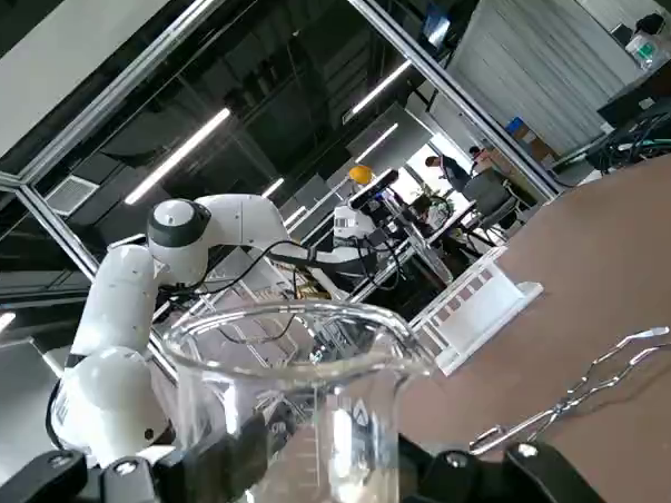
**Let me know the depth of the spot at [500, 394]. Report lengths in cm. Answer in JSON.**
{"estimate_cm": 52.9}

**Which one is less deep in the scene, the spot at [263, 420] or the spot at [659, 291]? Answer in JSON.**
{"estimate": "spot at [263, 420]"}

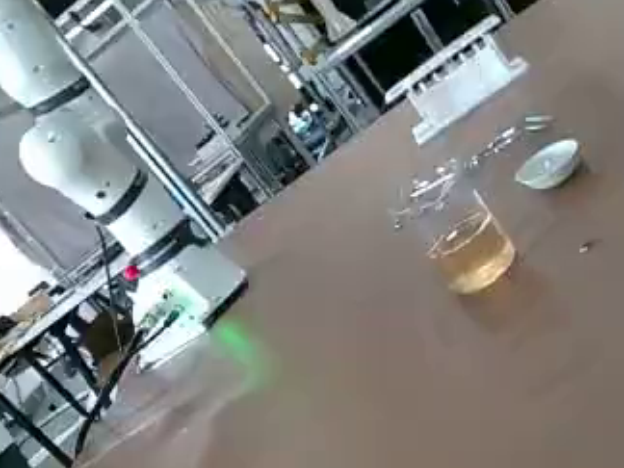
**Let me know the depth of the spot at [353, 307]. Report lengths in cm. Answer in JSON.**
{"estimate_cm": 82.6}

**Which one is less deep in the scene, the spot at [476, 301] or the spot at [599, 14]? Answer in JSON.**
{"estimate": "spot at [476, 301]"}

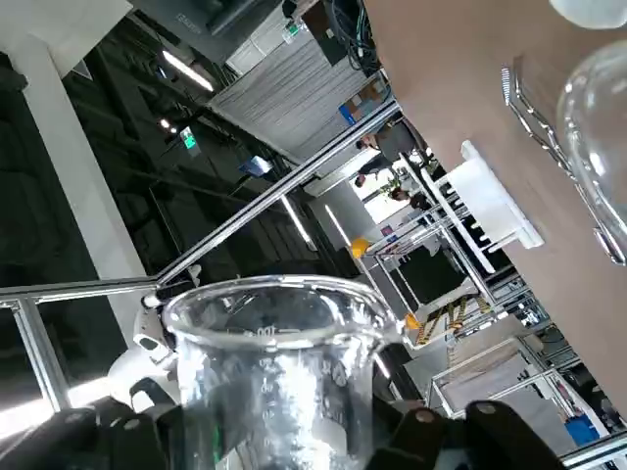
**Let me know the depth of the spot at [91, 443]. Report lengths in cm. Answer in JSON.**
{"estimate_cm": 9.3}

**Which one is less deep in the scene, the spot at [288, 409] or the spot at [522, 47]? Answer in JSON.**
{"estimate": "spot at [288, 409]"}

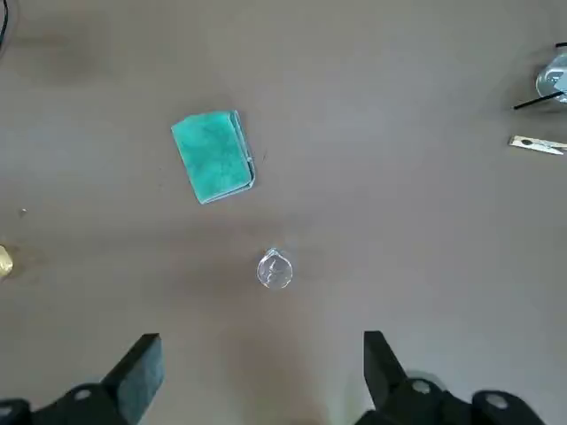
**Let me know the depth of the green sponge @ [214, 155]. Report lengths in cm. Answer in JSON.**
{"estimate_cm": 60.3}

